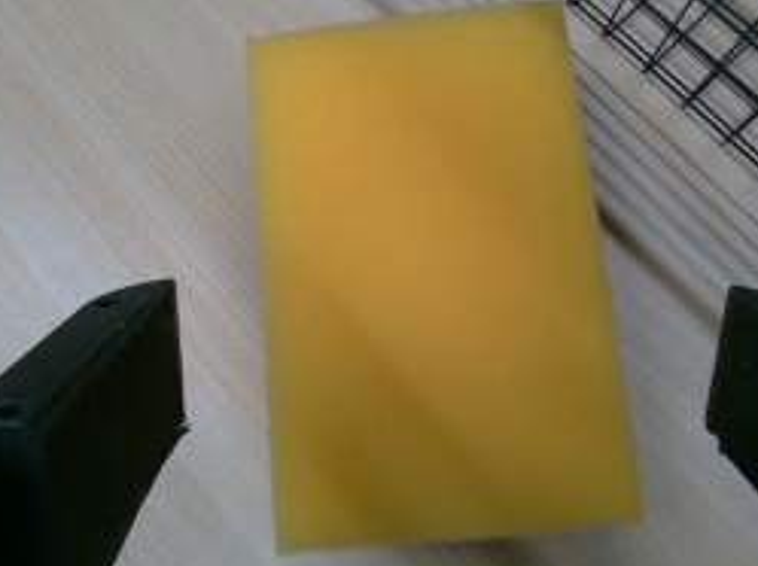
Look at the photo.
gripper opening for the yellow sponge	6.6 cm.
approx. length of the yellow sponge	10.4 cm.
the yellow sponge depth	12.4 cm.
